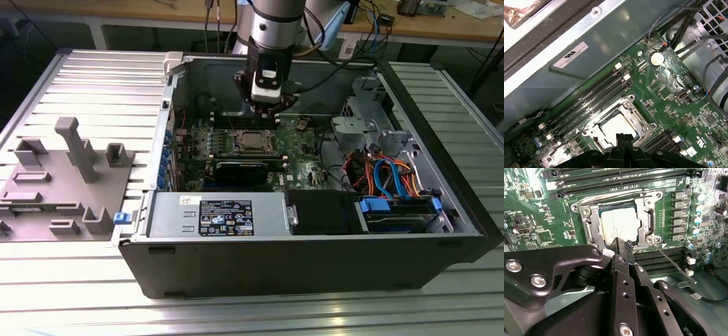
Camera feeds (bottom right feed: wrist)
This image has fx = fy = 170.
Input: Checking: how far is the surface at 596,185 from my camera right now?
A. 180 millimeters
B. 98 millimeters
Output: A.
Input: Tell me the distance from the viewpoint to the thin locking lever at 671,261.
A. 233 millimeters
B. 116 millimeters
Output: A.
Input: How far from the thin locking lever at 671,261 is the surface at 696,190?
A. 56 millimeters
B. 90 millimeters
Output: B.
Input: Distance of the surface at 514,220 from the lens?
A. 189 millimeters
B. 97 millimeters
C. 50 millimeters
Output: A.
